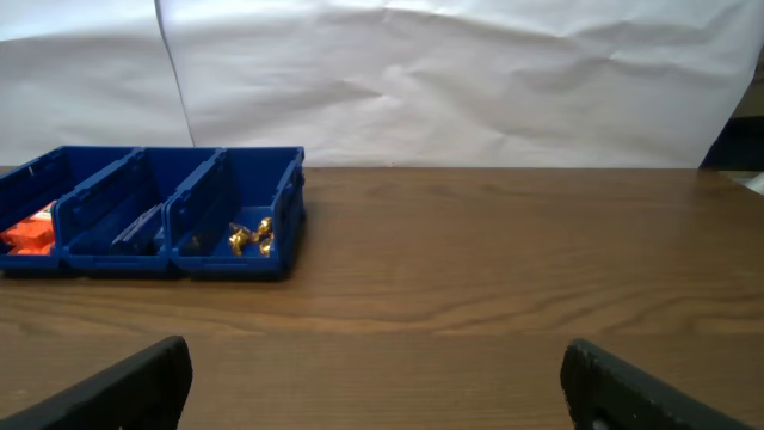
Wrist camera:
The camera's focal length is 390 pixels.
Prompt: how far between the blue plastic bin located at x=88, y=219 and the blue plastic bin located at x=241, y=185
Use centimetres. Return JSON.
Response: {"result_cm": 16.3}

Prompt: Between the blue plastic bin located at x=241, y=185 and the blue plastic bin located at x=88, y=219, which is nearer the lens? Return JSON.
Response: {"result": "blue plastic bin located at x=88, y=219"}

